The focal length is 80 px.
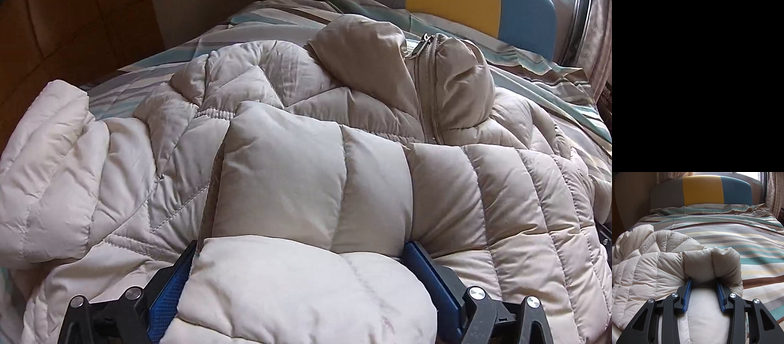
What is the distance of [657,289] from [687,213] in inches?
26.37

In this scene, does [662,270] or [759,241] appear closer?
[662,270]

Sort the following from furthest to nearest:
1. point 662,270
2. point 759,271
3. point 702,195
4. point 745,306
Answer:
point 702,195 → point 759,271 → point 662,270 → point 745,306

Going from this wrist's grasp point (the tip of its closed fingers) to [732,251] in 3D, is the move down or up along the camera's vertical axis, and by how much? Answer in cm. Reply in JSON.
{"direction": "up", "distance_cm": 4.7}

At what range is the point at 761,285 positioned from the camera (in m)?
0.11

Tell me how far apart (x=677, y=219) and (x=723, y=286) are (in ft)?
1.43

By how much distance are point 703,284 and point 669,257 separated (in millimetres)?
64

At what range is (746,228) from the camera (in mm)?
221

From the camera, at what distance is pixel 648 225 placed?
0.21 m

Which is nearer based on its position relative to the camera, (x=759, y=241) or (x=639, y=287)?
(x=639, y=287)

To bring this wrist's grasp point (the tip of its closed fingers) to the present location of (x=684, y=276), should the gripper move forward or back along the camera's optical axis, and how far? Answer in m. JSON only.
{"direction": "back", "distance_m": 0.020}

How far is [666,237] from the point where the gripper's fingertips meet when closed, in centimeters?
11.8

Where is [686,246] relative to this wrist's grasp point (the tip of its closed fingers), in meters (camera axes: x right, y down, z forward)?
(-0.029, -0.059, 0.015)

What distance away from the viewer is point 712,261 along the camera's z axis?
0.10m

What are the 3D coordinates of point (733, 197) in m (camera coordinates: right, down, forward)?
(0.345, -0.624, 0.601)

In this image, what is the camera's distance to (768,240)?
18.5cm

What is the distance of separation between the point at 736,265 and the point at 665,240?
143mm

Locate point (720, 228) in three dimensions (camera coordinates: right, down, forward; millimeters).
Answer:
(66, -90, 230)

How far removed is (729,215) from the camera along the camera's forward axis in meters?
0.45

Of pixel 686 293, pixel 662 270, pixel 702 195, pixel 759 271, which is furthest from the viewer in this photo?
pixel 702 195

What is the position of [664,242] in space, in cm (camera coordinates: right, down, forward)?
(-6.9, -3.3, 15.8)

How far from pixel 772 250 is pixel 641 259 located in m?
0.31

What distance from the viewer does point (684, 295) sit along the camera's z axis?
78 mm

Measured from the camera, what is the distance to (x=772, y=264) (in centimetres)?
13.2

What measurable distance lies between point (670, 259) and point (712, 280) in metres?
0.07

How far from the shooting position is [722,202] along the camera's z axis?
641 millimetres

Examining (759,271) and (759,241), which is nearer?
(759,271)
